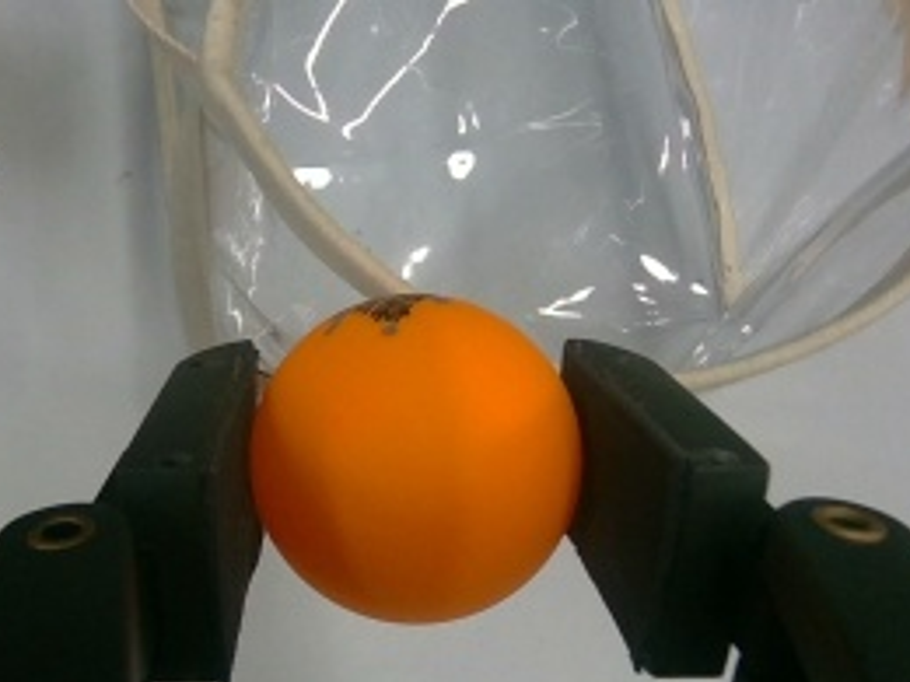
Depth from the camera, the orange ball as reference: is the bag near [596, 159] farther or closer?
farther
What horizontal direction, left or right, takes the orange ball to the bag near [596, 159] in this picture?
right
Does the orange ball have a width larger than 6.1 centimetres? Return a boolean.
false
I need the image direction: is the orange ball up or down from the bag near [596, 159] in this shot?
down
